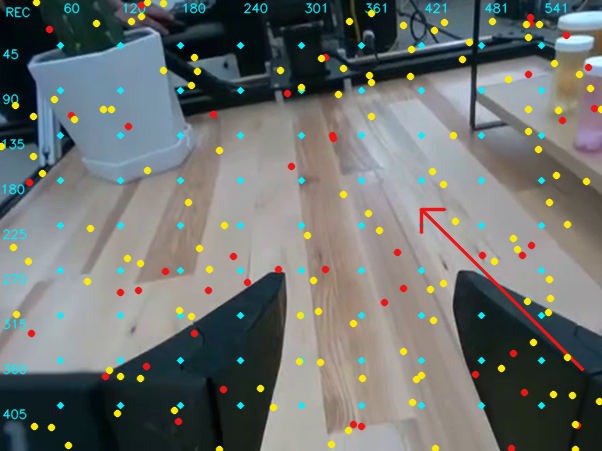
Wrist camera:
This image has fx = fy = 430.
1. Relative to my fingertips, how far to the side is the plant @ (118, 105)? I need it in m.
0.235 left
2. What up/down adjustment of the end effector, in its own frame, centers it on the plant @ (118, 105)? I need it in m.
0.012 up
